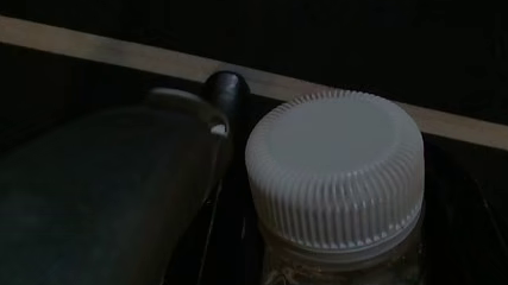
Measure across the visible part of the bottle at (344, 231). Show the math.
Real size ≈ 2.4 cm
Opposite edges: (263, 237), (420, 227)
Size in pixels = √((420 − 263)² + (237 − 227)²) = 157 px
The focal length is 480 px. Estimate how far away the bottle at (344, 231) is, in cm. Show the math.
Depth = focal length × real size ÷ size in pixels = 480 × 2.4 ÷ 157 = 7.3 cm
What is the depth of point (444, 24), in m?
0.626
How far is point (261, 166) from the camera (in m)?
0.072
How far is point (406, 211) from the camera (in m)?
0.070
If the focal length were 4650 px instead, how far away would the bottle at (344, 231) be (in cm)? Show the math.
Depth = focal length × real size ÷ size in pixels = 4650 × 2.4 ÷ 157 = 71.1 cm
